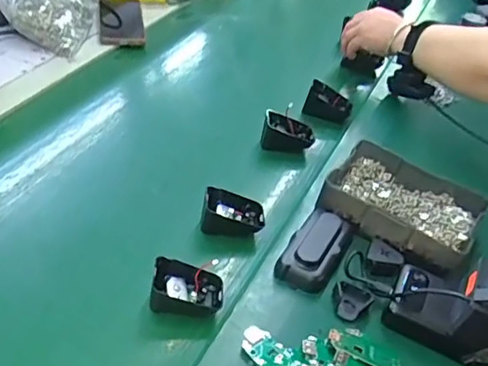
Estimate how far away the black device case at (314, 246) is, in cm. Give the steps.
Opposite edges: (336, 214), (293, 287)
True span ≈ 8.9 cm
Apparent span = √((336 - 293)² + (287 - 214)²) = 85 px
Focal length ≈ 520 px
Depth = focal length × true span / apparent span = 520 × 8.9 / 85 = 54.4 cm
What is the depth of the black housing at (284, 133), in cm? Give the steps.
Opposite edges: (260, 137), (315, 137)
True span ≈ 7.2 cm
Apparent span = 315 - 260 = 55 px
Depth = focal length × true span / apparent span = 520 × 7.2 / 55 = 68.1 cm
